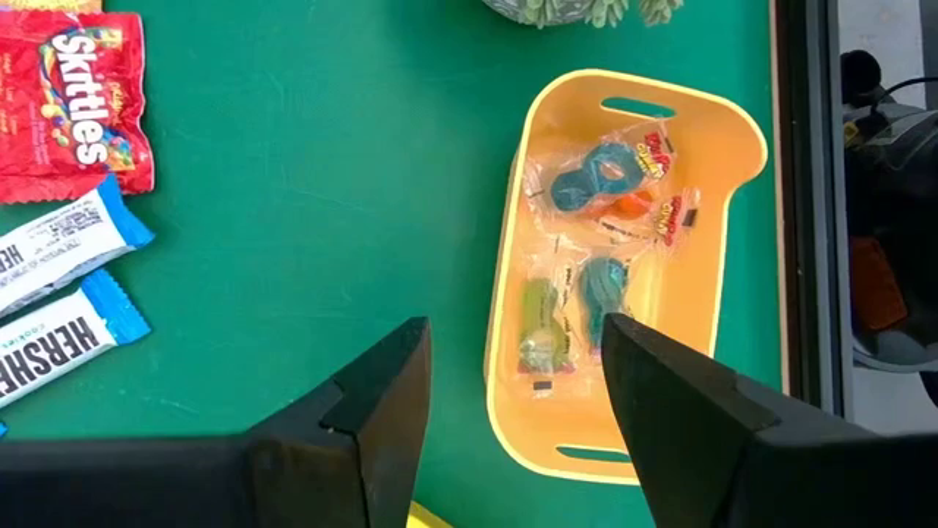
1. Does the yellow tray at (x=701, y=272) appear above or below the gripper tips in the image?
Above.
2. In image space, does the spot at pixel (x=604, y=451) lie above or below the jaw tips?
Below.
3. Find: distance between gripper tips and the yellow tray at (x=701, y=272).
~0.147 m.
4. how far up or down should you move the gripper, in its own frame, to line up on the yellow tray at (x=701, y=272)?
Down: 0.025 m.
